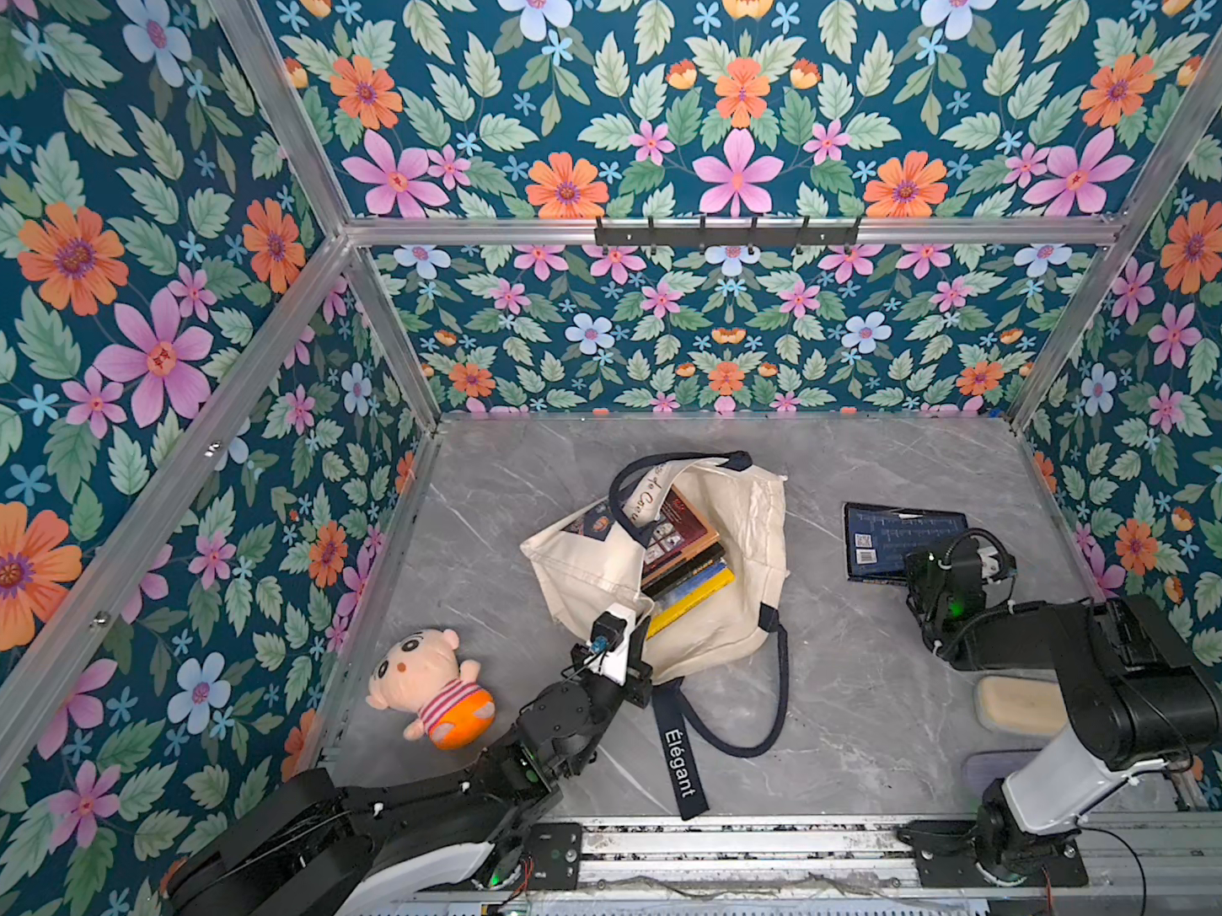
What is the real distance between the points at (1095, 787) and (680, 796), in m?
0.47
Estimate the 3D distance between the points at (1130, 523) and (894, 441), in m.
0.40
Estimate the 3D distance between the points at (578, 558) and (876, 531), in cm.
50.0
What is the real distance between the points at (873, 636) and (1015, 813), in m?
0.32
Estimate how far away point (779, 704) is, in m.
0.86
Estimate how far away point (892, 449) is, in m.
1.18
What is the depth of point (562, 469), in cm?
114.3
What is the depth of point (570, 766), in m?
0.66
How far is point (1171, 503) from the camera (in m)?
0.89
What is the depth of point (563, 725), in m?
0.61
